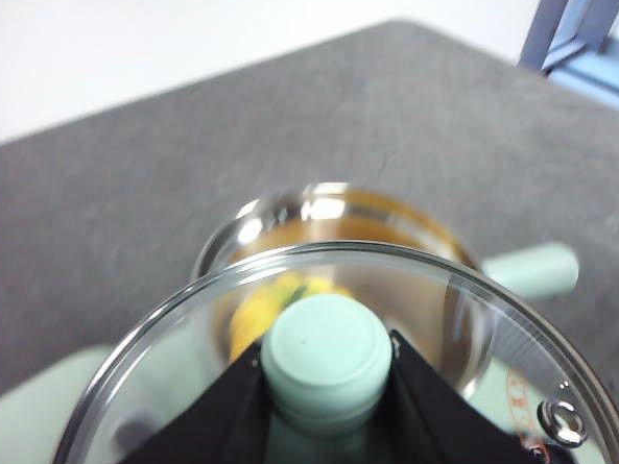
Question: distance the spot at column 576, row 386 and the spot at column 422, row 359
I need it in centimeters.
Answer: 7.0 centimeters

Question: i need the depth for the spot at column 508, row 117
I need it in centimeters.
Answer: 67.4 centimeters

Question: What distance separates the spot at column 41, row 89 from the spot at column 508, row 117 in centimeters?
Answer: 60.0 centimeters

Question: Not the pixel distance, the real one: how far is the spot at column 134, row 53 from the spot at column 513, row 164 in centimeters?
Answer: 49.1 centimeters

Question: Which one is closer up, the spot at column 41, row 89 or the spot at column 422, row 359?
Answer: The spot at column 422, row 359

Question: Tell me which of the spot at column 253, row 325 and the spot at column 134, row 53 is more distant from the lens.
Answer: The spot at column 134, row 53

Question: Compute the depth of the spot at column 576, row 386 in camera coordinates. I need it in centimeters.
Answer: 14.0 centimeters

